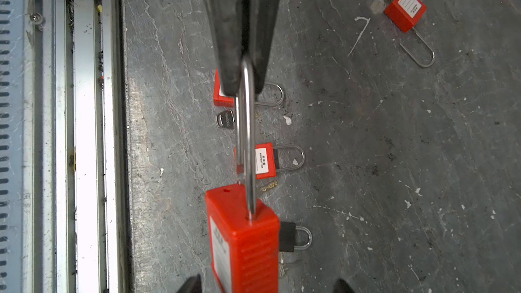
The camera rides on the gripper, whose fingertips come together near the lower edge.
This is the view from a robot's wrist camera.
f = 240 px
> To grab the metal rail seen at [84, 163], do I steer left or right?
left
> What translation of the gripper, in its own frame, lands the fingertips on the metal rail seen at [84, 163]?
left by 19.9 centimetres, down by 3.7 centimetres, forward by 17.0 centimetres
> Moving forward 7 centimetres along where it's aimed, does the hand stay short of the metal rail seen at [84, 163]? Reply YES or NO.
YES
